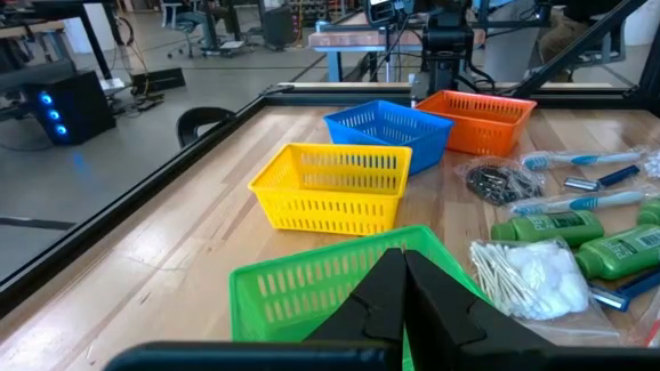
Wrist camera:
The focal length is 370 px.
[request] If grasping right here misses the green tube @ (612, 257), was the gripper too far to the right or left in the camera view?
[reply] Left
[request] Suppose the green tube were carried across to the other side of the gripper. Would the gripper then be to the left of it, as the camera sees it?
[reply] No
